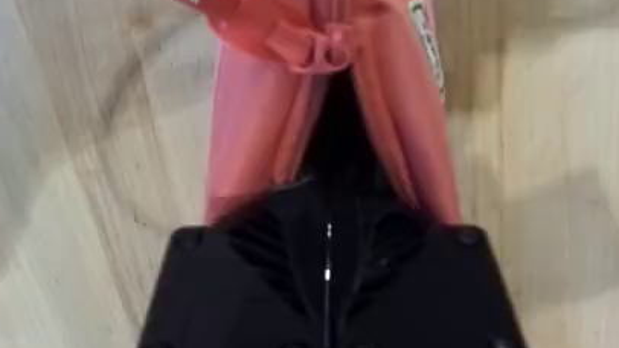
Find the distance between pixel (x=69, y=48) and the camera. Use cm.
24.7 centimetres

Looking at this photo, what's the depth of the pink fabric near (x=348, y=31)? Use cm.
16.4 centimetres

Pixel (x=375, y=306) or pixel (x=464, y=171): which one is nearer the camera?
pixel (x=375, y=306)

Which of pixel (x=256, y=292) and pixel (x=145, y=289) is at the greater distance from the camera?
pixel (x=145, y=289)

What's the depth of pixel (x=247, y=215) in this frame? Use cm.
17.4 centimetres

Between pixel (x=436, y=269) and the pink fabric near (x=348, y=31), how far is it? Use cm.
7.3 centimetres

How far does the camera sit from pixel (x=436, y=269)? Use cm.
15.5 centimetres

